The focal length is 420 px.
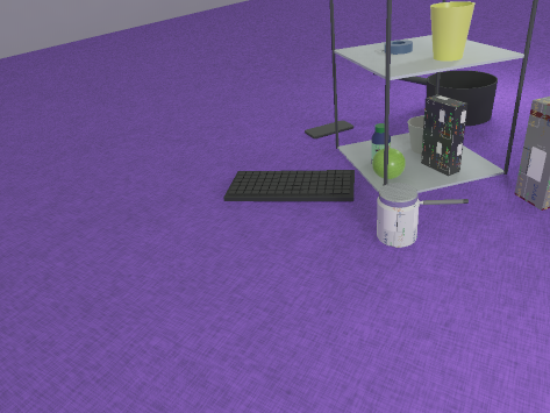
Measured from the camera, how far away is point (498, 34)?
7.192 feet

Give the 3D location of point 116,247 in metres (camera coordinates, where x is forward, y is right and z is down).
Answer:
(0.876, -0.325, 0.082)

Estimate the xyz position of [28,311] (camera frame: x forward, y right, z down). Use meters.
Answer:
(0.743, -0.424, 0.179)

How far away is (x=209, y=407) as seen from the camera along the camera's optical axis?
55.1cm

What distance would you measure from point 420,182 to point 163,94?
1.292 meters

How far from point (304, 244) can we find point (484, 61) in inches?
20.10

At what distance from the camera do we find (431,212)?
85.5cm

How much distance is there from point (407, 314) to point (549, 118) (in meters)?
0.456

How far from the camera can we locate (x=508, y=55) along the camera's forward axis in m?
0.816

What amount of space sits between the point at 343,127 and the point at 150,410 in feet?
3.123

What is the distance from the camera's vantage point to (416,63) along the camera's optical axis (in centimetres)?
83.4

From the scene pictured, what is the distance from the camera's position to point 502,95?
4.534 feet

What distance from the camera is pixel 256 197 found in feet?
3.152

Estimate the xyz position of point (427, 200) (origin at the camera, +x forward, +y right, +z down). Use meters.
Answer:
(0.876, 0.324, -0.013)

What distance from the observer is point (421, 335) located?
1.980 feet

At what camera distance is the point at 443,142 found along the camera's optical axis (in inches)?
36.77

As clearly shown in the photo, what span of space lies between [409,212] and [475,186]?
292 mm
